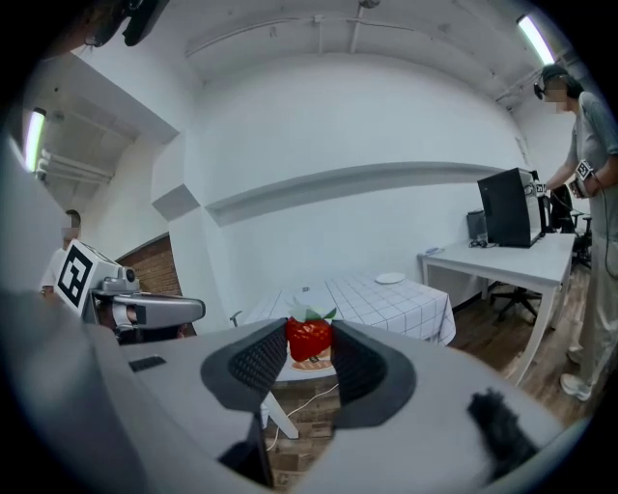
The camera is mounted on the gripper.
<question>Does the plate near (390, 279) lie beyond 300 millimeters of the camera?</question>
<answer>yes</answer>
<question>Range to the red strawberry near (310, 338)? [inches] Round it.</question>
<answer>4 inches</answer>
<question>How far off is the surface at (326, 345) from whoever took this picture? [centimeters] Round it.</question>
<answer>10 centimeters</answer>
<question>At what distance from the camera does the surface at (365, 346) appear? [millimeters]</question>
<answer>68 millimeters</answer>
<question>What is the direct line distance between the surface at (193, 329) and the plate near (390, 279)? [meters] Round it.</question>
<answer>1.59 meters</answer>
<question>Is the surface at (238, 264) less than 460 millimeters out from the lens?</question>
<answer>no</answer>
